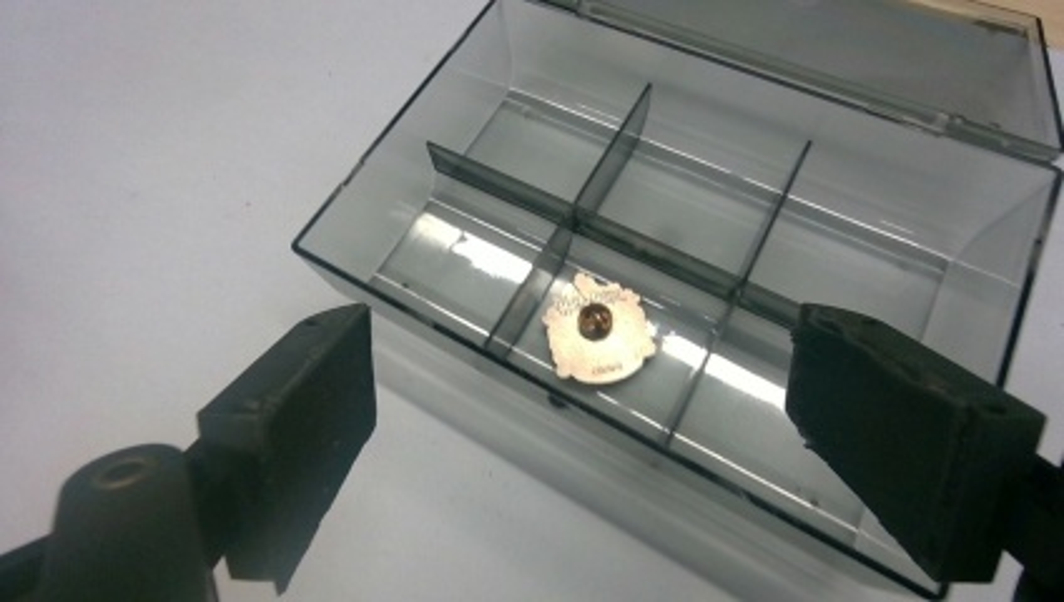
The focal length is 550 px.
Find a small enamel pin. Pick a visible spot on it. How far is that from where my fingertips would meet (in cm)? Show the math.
Where the fingertips would meet: at (573, 342), depth ~ 11.2 cm
Small enamel pin: at (601, 337), depth ~ 18.2 cm
Forward = object depth - fingertip depth = 18.2 - 11.2 = 7.0 cm
Right of the fingertips ~ 1.5 cm
Down from the fingertips ~ 0.3 cm
Distance = sqrt(forward**2 + right**2 + down**2) = sqrt(7.0**2 + 1.5**2 + 0.3**2) = 7.2 cm
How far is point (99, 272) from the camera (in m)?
0.21
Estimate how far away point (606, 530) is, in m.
0.16
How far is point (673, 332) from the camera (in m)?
0.18
